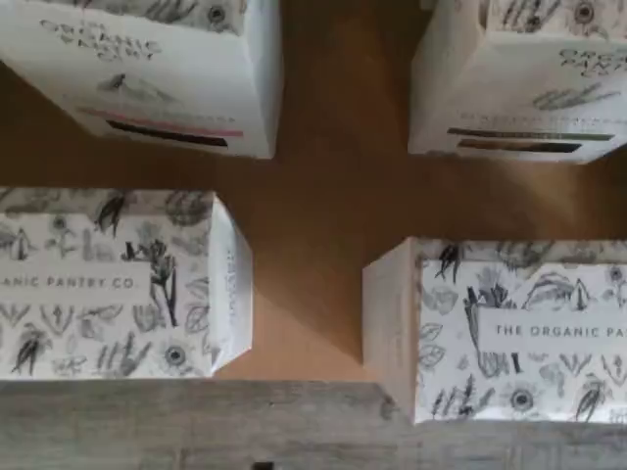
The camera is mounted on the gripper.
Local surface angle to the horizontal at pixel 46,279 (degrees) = 4
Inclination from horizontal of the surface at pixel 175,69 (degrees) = 87
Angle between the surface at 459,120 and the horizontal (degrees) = 89
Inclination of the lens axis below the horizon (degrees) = 83
